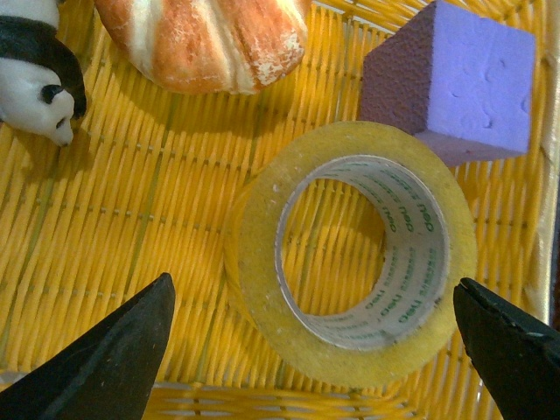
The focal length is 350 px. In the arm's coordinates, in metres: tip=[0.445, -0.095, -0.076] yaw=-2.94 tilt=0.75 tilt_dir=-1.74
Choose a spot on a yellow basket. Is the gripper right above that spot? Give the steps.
Yellow basket: pixel (105, 227)
Going straight down, the gripper lands at: (272, 284)
Gap right in the image ≈ -0.067 m
Gap up in the image ≈ 0.024 m
Image right, in the arm's axes = (cos(yaw), sin(yaw)) = (cos(-2.94), sin(-2.94)) = (-0.980, -0.200)
Image up, in the arm's axes = (-sin(yaw), cos(yaw)) = (0.200, -0.980)
Move = gap right × image right + gap up × image up = -0.067 × (-0.980, -0.200) + 0.024 × (0.200, -0.980) = (0.070, -0.010) m
New position = tip + move = (0.445, -0.095) + (0.070, -0.010) = (0.515, -0.105) m
Length of the move = √(0.070² + (-0.010)²) = 0.071 m
Lined up (within 0.02 m)? 0.071 ≥ 0.02, so no
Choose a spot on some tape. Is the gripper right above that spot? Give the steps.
Tape: pixel (254, 262)
Going straight down, the gripper lands at: (272, 284)
Gap right in the image ≈ -0.008 m
Gap up in the image ≈ 0.008 m
Image right, in the arm's axes = (cos(yaw), sin(yaw)) = (cos(-2.94), sin(-2.94)) = (-0.980, -0.200)
Image up, in the arm's axes = (-sin(yaw), cos(yaw)) = (0.200, -0.980)
Move = gap right × image right + gap up × image up = -0.008 × (-0.980, -0.200) + 0.008 × (0.200, -0.980) = (0.009, -0.006) m
New position = tip + move = (0.445, -0.095) + (0.009, -0.006) = (0.454, -0.101) m
Length of the move = √(0.009² + (-0.006)²) = 0.011 m
Lined up (within 0.02 m)? 0.011 < 0.02, so yes
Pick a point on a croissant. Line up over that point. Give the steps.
Croissant: pixel (206, 39)
Going straight down, the gripper lands at: (272, 284)
Gap right in the image ≈ -0.031 m
Gap up in the image ≈ 0.095 m
Image right, in the arm's axes = (cos(yaw), sin(yaw)) = (cos(-2.94), sin(-2.94)) = (-0.980, -0.200)
Image up, in the arm's axes = (-sin(yaw), cos(yaw)) = (0.200, -0.980)
Move = gap right × image right + gap up × image up = -0.031 × (-0.980, -0.200) + 0.095 × (0.200, -0.980) = (0.049, -0.087) m
New position = tip + move = (0.445, -0.095) + (0.049, -0.087) = (0.494, -0.182) m
Length of the move = √(0.049² + (-0.087)²) = 0.100 m
Already lined up (within 0.02 m)? 0.100 ≥ 0.02, so no
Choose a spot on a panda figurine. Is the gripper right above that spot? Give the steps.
Panda figurine: pixel (39, 83)
Going straight down, the gripper lands at: (272, 284)
Gap right in the image ≈ -0.088 m
Gap up in the image ≈ 0.071 m
Image right, in the arm's axes = (cos(yaw), sin(yaw)) = (cos(-2.94), sin(-2.94)) = (-0.980, -0.200)
Image up, in the arm's axes = (-sin(yaw), cos(yaw)) = (0.200, -0.980)
Move = gap right × image right + gap up × image up = -0.088 × (-0.980, -0.200) + 0.071 × (0.200, -0.980) = (0.100, -0.052) m
New position = tip + move = (0.445, -0.095) + (0.100, -0.052) = (0.545, -0.147) m
Length of the move = √(0.100² + (-0.052)²) = 0.113 m
Lined up (within 0.02 m)? 0.113 ≥ 0.02, so no
